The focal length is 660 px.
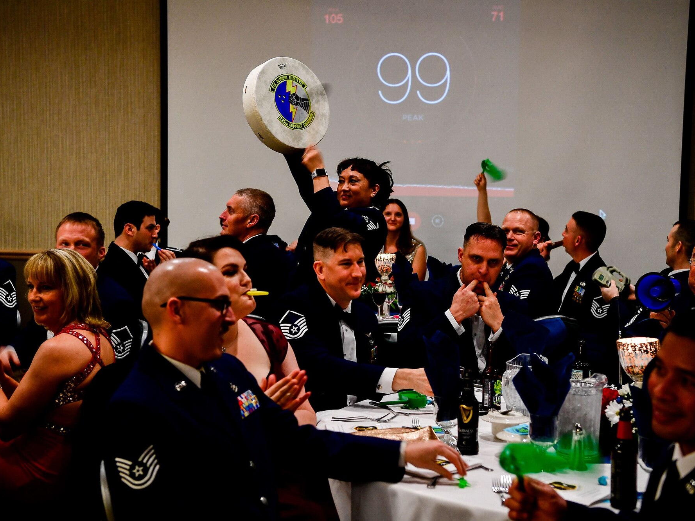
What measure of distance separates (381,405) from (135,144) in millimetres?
4334

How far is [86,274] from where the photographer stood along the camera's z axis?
8.44 ft

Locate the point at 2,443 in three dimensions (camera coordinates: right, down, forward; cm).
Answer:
(-130, 69, 248)

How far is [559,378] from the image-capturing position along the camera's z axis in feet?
6.31

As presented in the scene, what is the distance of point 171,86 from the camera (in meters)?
5.87

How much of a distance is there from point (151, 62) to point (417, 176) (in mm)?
2618

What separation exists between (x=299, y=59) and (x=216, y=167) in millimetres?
1217

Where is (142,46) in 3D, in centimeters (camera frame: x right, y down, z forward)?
(-185, -194, 594)

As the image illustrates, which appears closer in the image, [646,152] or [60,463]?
[60,463]

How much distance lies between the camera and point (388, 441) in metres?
1.88

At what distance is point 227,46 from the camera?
585 centimetres

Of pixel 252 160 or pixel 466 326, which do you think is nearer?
pixel 466 326

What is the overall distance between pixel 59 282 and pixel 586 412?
192 centimetres

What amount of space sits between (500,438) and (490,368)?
482 mm

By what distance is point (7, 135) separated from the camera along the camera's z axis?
19.8 feet

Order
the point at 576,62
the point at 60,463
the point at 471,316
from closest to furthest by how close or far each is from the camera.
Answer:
1. the point at 60,463
2. the point at 471,316
3. the point at 576,62

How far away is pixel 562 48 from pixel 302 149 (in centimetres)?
348

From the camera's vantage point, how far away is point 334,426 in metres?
2.30

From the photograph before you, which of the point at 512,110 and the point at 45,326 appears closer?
the point at 45,326

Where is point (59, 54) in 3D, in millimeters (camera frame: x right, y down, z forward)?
(-2617, -1878, 5964)

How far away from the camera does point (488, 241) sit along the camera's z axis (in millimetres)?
3333

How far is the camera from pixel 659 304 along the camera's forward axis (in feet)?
8.98

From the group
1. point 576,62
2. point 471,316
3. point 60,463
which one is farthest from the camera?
point 576,62
